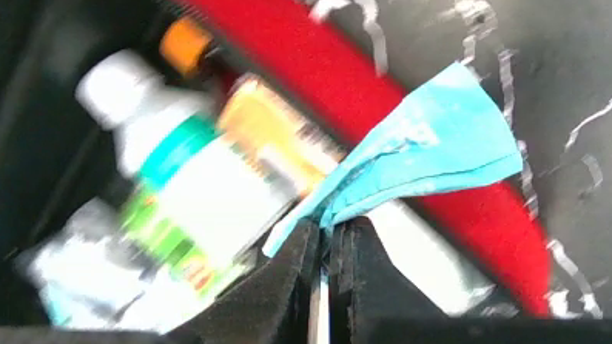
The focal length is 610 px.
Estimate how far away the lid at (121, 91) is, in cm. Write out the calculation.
Physical span ≈ 2.4 cm
Opposite edges: (96, 66), (137, 107)
Span in the image = √((137 - 96)² + (107 - 66)²) = 58 px
Depth = focal length × physical span / span in the image = 610 × 2.4 / 58 = 25.2 cm
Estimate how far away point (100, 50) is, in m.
0.253
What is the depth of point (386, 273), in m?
0.101
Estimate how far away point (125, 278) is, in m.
0.309
